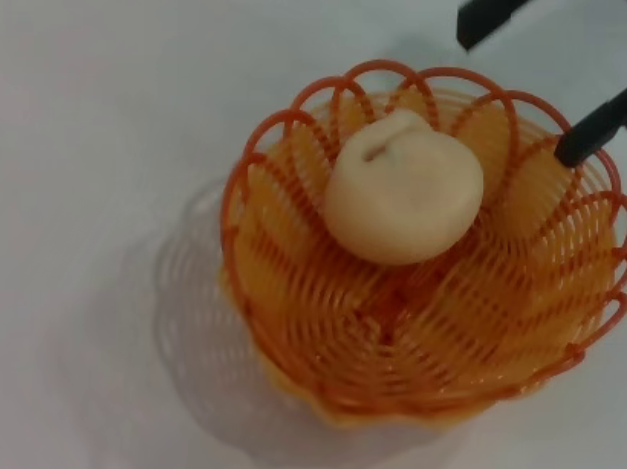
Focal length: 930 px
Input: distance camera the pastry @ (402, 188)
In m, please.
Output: Maybe 0.31 metres.
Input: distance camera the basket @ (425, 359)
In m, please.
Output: Maybe 0.30 metres.
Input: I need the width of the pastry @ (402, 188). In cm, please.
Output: My estimate is 5 centimetres.
